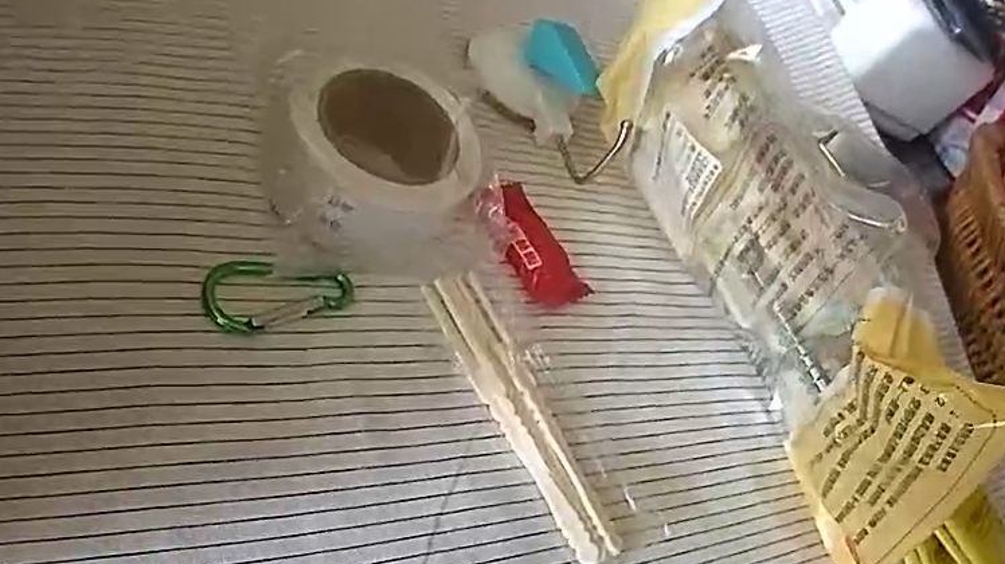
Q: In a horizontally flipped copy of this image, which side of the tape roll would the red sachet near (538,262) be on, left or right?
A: left
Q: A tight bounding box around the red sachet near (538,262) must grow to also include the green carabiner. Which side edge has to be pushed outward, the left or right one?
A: left
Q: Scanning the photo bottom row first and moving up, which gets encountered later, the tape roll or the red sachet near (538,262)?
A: the tape roll
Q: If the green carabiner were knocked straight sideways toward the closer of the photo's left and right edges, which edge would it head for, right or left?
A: left
